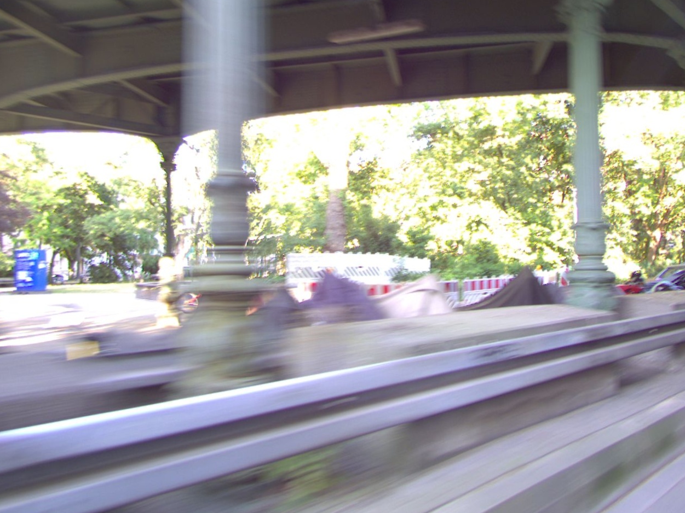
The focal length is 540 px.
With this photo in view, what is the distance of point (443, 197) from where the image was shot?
77.8ft

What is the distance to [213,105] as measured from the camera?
2585 millimetres

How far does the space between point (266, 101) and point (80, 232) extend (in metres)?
50.8

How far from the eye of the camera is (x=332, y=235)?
19675 millimetres

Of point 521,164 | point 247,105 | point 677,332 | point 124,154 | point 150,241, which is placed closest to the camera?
point 247,105

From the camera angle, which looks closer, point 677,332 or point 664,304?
point 677,332

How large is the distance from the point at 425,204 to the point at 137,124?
576 inches

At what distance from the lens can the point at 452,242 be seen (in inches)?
947

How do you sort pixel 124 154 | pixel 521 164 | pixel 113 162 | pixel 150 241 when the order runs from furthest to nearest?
1. pixel 150 241
2. pixel 124 154
3. pixel 113 162
4. pixel 521 164

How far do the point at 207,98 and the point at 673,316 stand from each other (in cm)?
484

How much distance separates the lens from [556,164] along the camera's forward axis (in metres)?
40.6

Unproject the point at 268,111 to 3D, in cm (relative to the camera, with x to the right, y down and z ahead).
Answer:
(-37, -70, 271)

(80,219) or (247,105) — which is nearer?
(247,105)

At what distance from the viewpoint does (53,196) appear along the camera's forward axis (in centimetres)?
4363

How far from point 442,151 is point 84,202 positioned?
3707 centimetres

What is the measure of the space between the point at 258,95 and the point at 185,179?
48.1 m

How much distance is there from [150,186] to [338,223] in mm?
30852

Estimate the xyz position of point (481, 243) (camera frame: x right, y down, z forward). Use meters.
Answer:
(5.94, -0.53, 23.61)

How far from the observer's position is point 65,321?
3591 millimetres

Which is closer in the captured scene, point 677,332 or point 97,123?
point 677,332

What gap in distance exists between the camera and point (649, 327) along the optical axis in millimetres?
5096

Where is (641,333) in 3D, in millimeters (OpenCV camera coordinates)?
(2629, 652, 4889)

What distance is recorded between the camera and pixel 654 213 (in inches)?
1539
